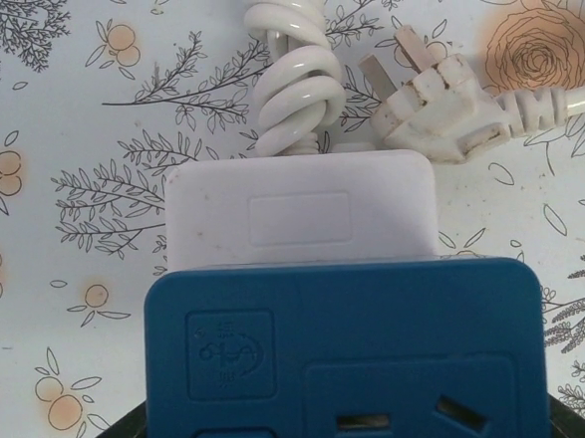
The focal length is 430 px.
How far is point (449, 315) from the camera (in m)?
0.062
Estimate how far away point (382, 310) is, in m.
0.062
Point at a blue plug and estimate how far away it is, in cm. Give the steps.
Location: (339, 370)
Edge pixels: (146, 367), (544, 367)
Size in pixels = 544 - 146 = 398 px
True size ≈ 5.7 cm
Distance from the camera = focal length * true size / size in pixels = 430 * 5.7 / 398 = 6.2 cm
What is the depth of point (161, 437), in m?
0.062
